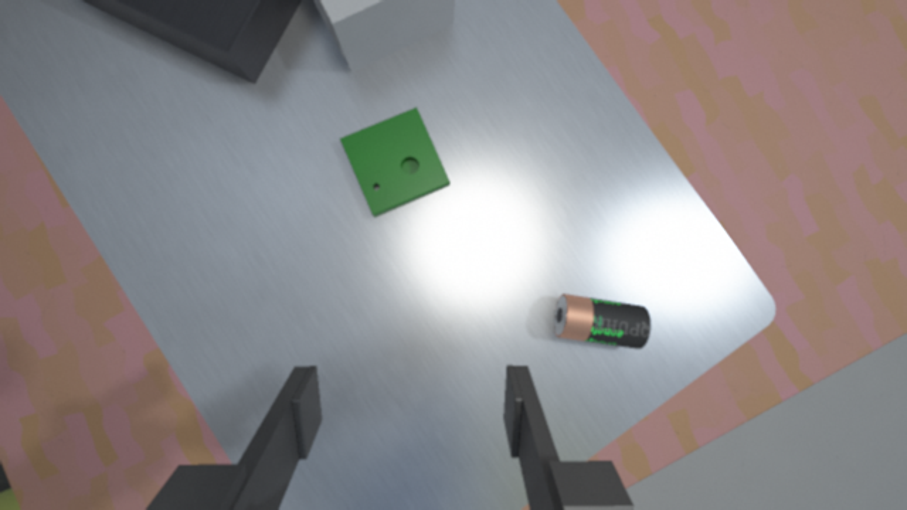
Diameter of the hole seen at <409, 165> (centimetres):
1.4
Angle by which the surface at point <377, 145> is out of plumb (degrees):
90
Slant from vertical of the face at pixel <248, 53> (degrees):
0
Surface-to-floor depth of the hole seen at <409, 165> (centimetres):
1.0
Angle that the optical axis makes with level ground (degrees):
85
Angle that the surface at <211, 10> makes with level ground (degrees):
0
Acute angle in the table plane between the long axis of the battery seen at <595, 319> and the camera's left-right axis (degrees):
8
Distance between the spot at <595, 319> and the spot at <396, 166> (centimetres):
18.6
